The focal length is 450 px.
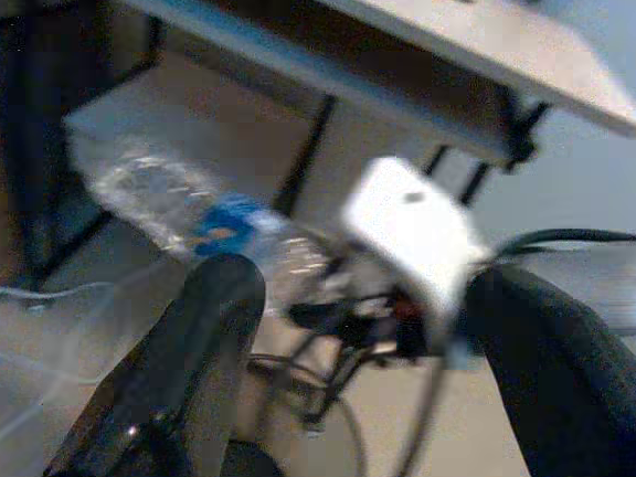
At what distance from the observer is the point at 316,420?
2.664ft

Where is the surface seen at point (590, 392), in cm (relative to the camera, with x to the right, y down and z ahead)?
(3.8, 2.1, 6.1)

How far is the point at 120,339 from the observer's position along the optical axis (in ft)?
2.665

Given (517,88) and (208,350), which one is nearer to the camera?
(208,350)

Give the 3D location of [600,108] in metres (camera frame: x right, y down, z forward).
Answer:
(0.211, -0.097, 0.330)

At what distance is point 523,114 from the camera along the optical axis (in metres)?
0.409

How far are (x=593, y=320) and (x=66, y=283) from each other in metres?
0.935

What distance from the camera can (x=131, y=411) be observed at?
0.058 m

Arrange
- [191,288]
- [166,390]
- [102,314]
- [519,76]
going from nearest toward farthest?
1. [166,390]
2. [191,288]
3. [519,76]
4. [102,314]

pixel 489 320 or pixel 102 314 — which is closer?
pixel 489 320

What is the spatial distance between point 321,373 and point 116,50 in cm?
68.2

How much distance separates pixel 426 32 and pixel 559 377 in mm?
307

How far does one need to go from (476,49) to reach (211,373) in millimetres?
330

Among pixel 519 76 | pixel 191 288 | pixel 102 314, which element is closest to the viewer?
pixel 191 288

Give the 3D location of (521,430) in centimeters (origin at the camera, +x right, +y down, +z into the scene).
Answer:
(3.7, 3.5, 8.0)

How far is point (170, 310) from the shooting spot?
0.075m

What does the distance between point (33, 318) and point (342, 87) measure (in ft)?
2.376

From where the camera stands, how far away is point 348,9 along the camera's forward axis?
32.1 cm

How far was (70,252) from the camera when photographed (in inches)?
33.37

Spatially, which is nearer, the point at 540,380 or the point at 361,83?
the point at 540,380

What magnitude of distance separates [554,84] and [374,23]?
0.143 m

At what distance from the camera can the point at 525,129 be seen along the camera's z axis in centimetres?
39.7

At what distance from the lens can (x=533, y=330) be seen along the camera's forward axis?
0.248 ft
